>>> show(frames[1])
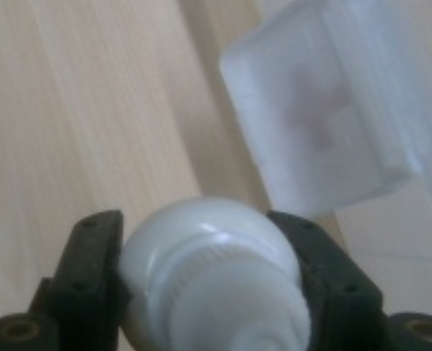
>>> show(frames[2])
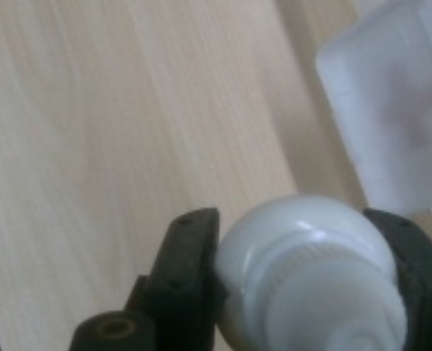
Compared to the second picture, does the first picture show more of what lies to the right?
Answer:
yes
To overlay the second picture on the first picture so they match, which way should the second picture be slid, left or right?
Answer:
left
